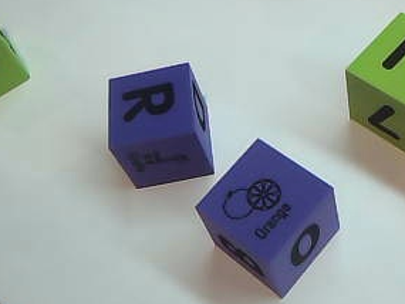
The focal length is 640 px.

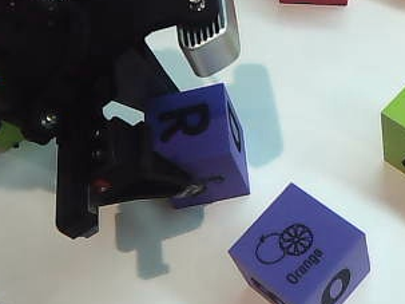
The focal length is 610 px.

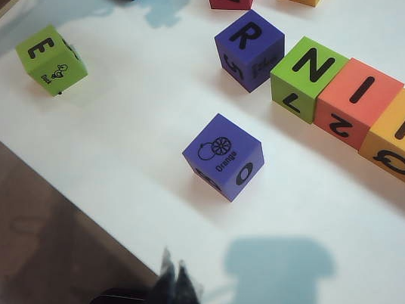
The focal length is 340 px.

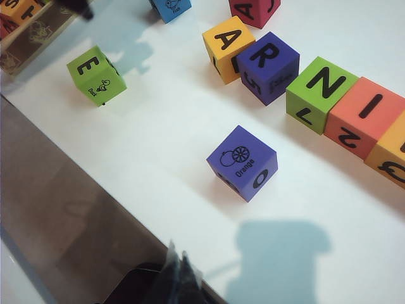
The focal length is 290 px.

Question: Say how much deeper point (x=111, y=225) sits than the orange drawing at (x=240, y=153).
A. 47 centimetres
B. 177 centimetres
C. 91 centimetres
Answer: C. 91 centimetres

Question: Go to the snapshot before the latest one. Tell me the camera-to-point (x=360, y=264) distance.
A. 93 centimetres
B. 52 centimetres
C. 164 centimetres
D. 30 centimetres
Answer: D. 30 centimetres

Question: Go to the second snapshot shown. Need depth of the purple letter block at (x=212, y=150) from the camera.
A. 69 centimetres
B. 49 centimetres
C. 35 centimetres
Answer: C. 35 centimetres

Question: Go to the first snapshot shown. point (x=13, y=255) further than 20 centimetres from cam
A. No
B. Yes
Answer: B. Yes

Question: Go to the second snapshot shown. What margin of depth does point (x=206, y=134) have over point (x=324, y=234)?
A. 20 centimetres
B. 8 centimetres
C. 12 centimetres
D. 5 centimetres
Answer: D. 5 centimetres

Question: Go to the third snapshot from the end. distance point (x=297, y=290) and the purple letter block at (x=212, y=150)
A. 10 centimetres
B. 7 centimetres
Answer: A. 10 centimetres

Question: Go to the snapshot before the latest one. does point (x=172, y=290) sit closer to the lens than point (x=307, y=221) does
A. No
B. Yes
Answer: B. Yes

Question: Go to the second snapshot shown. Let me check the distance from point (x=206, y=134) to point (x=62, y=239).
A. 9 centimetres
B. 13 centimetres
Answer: B. 13 centimetres

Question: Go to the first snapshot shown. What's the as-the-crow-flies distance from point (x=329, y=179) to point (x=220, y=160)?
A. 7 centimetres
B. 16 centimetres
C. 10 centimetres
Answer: A. 7 centimetres

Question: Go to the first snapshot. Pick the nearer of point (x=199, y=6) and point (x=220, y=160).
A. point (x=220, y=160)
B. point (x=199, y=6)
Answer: A. point (x=220, y=160)

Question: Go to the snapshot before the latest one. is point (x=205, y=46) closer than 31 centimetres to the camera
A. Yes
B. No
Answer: B. No

